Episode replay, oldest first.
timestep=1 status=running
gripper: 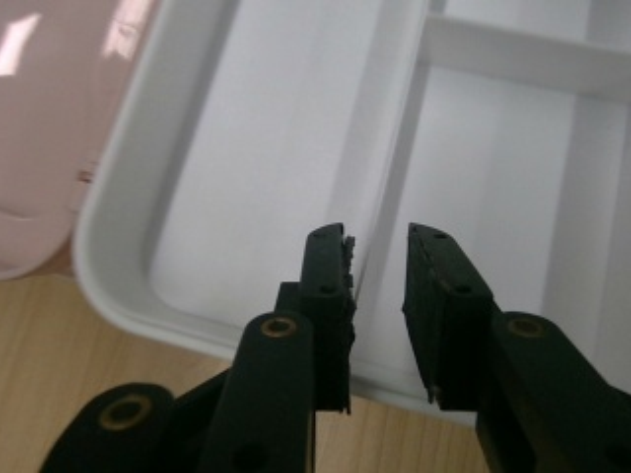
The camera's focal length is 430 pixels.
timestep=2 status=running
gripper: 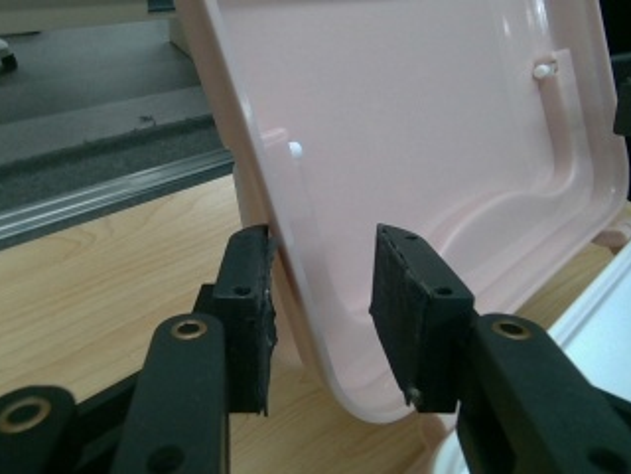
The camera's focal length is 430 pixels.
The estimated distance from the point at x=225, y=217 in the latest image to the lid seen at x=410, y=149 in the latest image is 7.6 in.
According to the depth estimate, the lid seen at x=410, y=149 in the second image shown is 7.5 in from the camera.
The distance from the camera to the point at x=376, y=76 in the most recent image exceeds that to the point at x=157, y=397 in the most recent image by 5.0 in.
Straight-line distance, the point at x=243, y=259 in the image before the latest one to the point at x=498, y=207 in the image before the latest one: 3.7 in.
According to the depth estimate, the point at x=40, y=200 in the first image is 6.7 in from the camera.
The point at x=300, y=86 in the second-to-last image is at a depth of 6.4 in.
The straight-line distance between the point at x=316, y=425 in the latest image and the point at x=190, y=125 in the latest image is 54.3 in.
